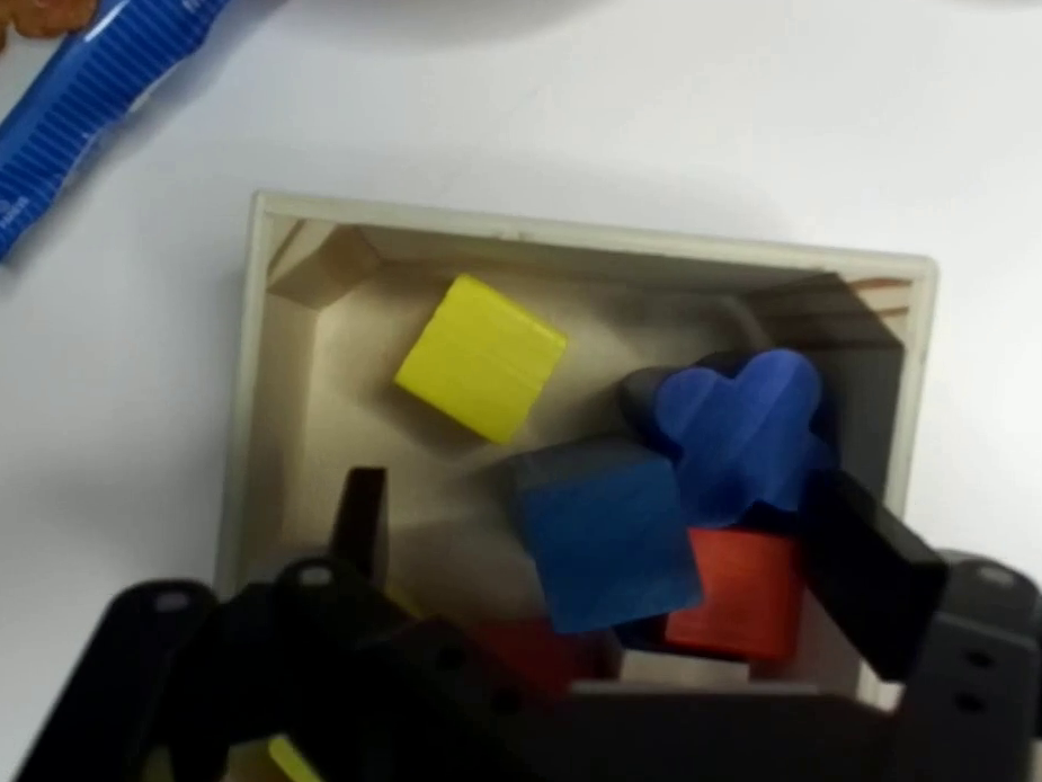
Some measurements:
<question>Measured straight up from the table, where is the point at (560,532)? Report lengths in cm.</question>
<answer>6.3</answer>
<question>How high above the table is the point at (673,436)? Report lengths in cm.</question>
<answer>4.3</answer>
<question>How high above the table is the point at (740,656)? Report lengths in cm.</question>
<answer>3.5</answer>
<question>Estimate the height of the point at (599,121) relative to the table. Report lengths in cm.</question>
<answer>0.0</answer>
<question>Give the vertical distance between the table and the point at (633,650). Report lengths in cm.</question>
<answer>3.2</answer>
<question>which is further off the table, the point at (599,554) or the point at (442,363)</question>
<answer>point at (599,554)</answer>
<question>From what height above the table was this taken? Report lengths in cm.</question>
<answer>22.1</answer>
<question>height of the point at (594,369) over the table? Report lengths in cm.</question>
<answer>0.0</answer>
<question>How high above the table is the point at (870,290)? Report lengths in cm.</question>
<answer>6.0</answer>
